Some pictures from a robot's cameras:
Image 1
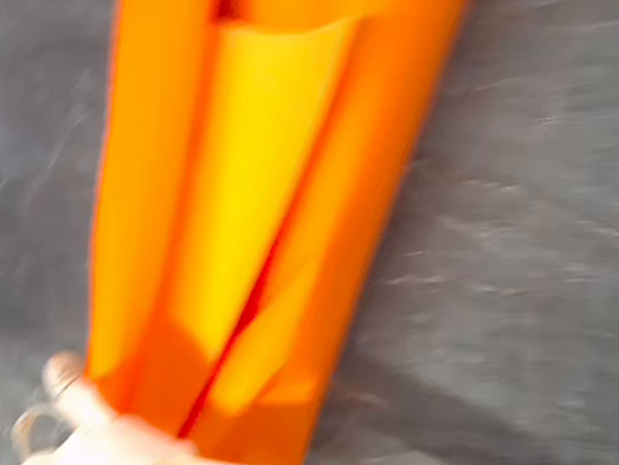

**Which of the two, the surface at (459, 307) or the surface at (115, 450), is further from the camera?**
surface at (459, 307)

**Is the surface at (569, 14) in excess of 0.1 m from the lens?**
Yes.

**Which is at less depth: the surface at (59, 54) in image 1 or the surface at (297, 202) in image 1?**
surface at (297, 202) in image 1

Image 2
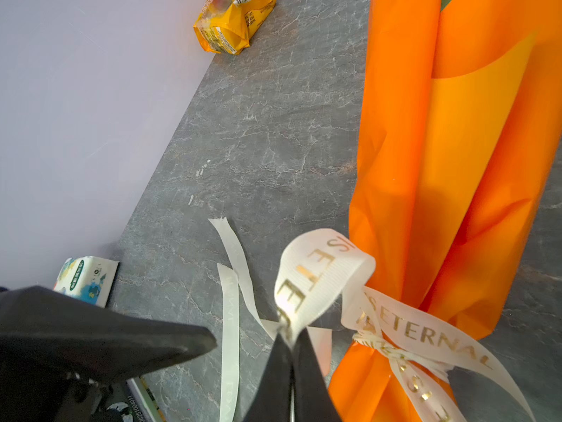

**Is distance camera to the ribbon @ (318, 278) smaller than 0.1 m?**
Yes.

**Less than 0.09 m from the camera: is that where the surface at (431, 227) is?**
No.

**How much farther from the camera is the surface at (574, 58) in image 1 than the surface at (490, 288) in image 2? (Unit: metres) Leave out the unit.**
0.15

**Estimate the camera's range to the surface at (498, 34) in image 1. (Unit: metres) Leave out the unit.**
0.29

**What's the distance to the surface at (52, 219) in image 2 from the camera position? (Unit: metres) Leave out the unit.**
0.45

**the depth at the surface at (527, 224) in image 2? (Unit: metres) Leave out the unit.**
0.12

